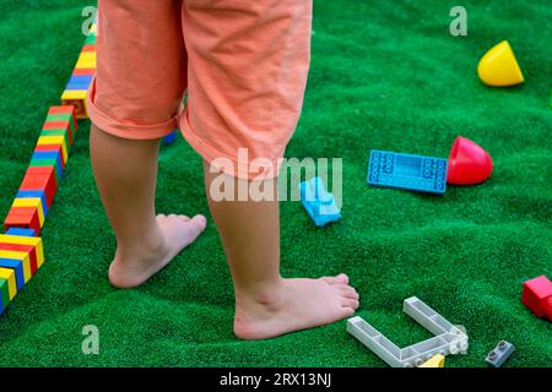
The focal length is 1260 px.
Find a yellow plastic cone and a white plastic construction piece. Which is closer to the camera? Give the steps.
Yellow plastic cone: at (499, 66), depth ≈ 195.8 cm
White plastic construction piece: at (416, 350), depth ≈ 144.9 cm
Comparison: 144.9 < 195.8
Answer: white plastic construction piece
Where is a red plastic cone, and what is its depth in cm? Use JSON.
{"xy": [467, 163], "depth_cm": 173.7}
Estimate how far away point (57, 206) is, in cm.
172.4
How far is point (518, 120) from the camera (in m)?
1.873
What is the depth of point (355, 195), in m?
1.731
